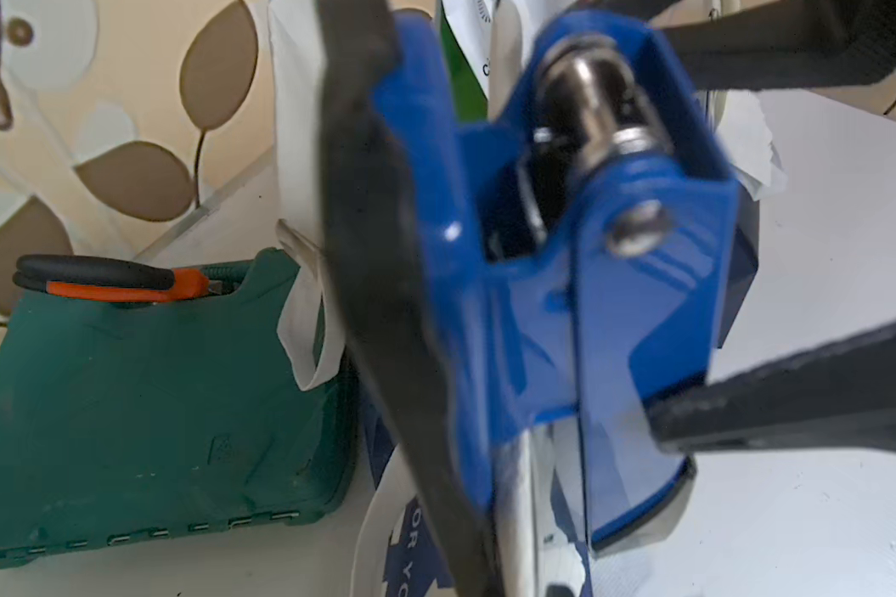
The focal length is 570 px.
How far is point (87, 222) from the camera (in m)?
0.48
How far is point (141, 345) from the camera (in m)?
0.39
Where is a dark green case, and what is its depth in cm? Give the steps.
Location: (143, 428)
Edge pixels: (117, 305), (151, 539)
Span in the image = √((151 − 117)² + (539 − 305)²) = 236 px
Real span ≈ 15.9 cm
Depth = focal length × real span / span in the image = 570 × 15.9 / 236 = 38.4 cm
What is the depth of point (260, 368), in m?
0.38
